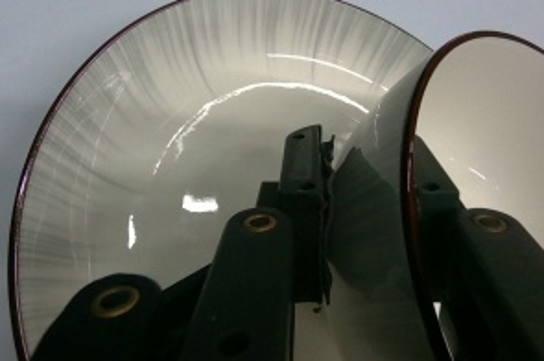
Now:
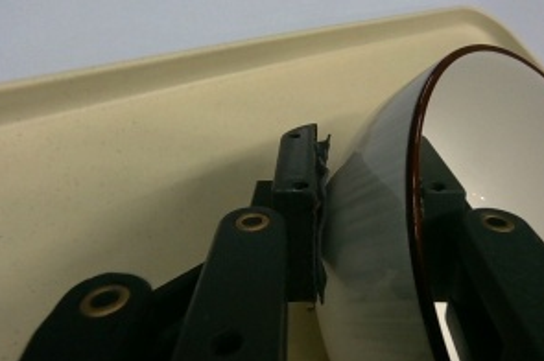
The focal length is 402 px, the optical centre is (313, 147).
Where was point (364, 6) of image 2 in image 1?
out of view
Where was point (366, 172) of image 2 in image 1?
on the gripper
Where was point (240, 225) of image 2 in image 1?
on the gripper
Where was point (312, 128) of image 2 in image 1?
on the gripper
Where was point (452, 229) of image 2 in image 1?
on the gripper
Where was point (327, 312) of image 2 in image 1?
on the gripper
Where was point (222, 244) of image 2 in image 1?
on the gripper
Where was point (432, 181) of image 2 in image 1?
on the gripper
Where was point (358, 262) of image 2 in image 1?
on the gripper
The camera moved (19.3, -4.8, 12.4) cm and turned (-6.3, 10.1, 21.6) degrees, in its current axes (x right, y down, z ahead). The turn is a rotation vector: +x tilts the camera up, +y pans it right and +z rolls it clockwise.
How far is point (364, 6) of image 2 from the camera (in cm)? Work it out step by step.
Match in image 1: out of view, so can't triangulate
Depth ~ 25.4 cm
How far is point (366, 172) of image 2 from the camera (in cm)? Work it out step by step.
Match in image 1: it moves with the camera, so can't triangulate
Depth ~ 8.9 cm
